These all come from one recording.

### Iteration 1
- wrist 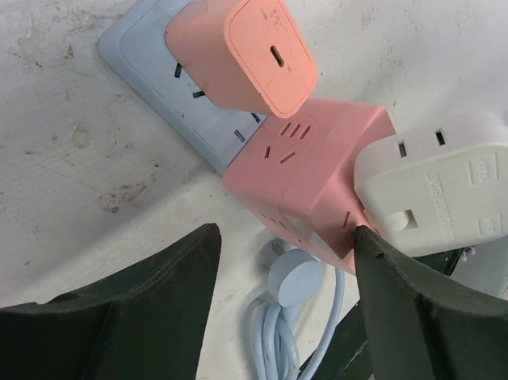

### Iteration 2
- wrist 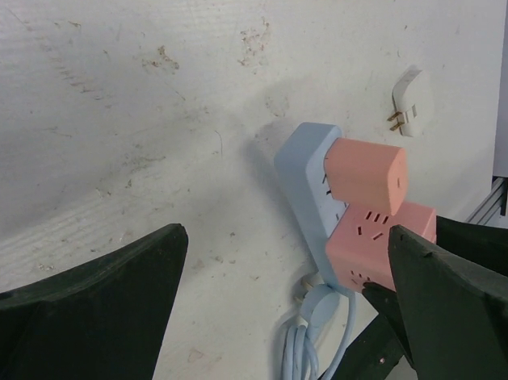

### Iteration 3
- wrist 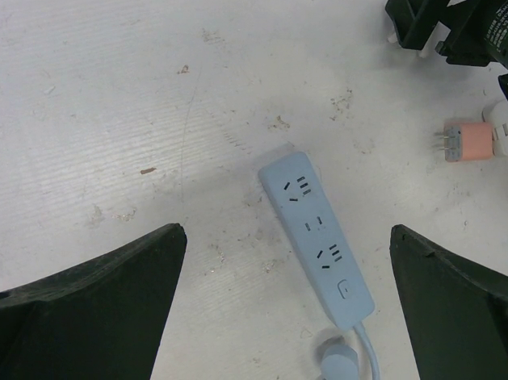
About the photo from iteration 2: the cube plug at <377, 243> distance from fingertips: 10 cm
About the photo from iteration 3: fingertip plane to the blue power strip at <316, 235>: 9 cm
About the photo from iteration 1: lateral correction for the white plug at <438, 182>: Right 6 cm
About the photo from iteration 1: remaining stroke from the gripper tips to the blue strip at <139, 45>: 5 cm
